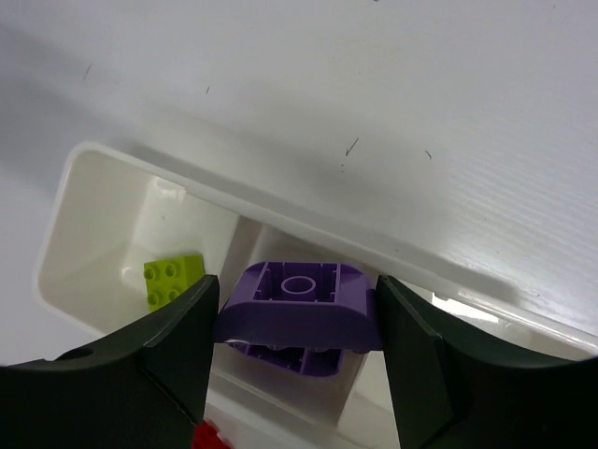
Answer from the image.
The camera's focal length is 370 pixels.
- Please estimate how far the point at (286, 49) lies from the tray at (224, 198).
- About 103 mm, straight-line.
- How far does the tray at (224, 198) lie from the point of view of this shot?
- It's 220 mm away.
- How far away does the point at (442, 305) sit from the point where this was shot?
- Around 204 mm.
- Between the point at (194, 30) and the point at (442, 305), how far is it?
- It comes to 236 mm.
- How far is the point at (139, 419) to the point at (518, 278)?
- Roughly 196 mm.
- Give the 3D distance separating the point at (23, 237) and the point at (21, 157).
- My estimate is 62 mm.
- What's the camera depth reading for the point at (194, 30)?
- Maybe 247 mm.
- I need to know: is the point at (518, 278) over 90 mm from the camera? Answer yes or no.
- yes
